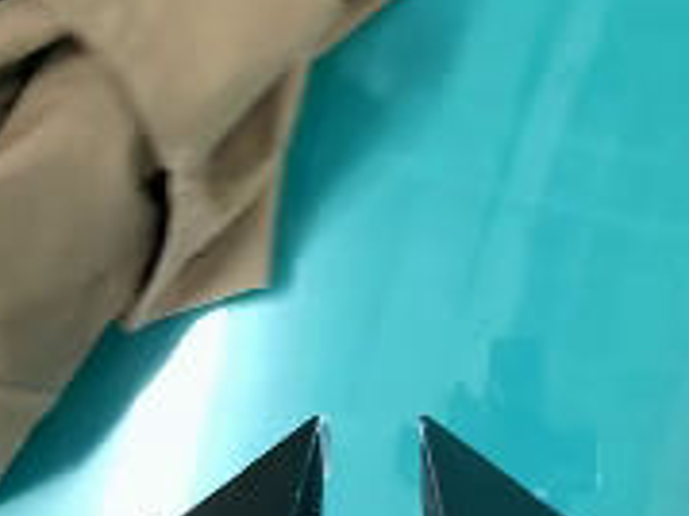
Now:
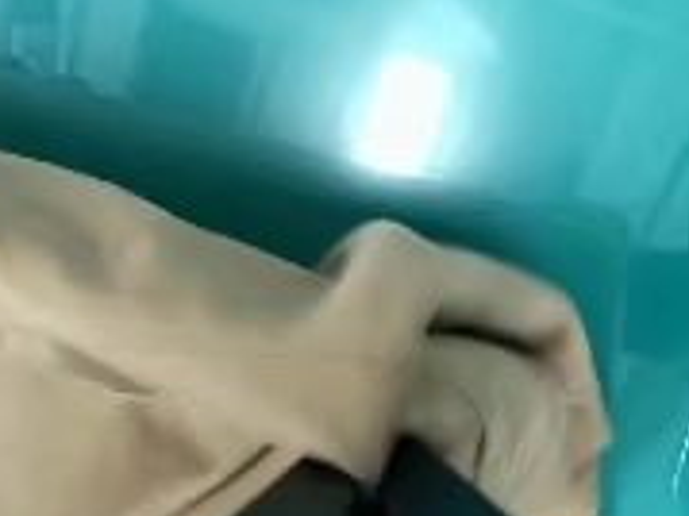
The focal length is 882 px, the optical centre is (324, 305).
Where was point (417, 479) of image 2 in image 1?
on the gripper
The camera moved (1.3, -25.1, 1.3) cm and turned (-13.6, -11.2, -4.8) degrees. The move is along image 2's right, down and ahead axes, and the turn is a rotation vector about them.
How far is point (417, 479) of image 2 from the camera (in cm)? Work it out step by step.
In image 1: it moves with the camera, so can't triangulate
Estimated depth ~ 13.5 cm
